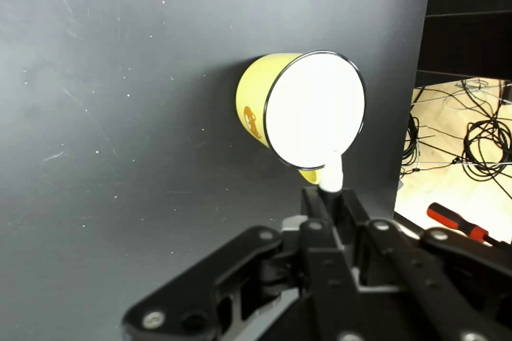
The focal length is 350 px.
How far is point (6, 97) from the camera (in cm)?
26.2
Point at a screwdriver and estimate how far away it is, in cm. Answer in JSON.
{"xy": [452, 220], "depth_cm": 52.4}
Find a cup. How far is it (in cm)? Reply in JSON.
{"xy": [300, 90], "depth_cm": 26.5}
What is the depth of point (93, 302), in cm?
34.8
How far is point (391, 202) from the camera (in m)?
0.470
